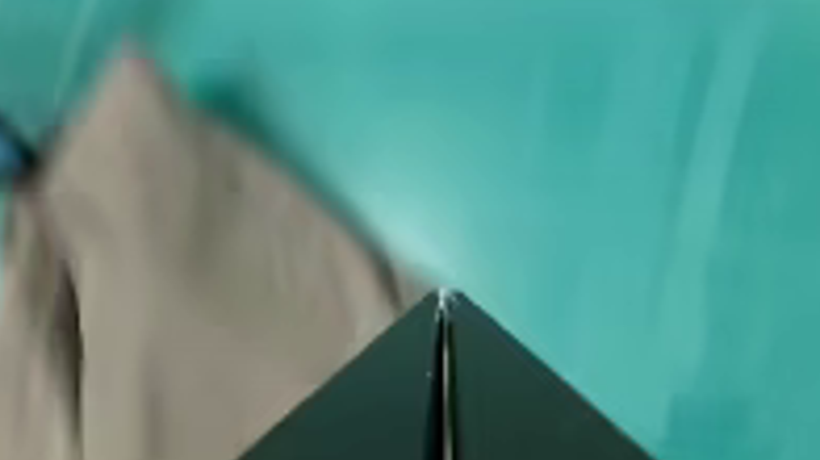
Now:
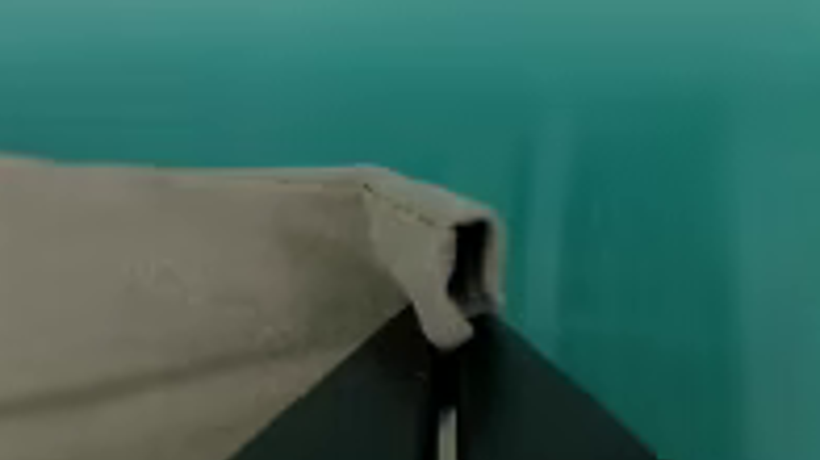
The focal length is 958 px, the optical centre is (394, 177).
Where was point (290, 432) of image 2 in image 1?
on the gripper
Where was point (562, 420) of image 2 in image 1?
on the gripper
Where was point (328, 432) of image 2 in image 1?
on the gripper
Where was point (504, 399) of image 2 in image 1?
on the gripper
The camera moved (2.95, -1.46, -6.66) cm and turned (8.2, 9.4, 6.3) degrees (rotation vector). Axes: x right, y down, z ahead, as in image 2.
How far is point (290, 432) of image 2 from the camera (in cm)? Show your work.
Match in image 1: it moves with the camera, so can't triangulate
Estimated depth ≈ 11.2 cm
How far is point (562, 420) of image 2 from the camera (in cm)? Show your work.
Match in image 1: it moves with the camera, so can't triangulate
Estimated depth ≈ 11.8 cm
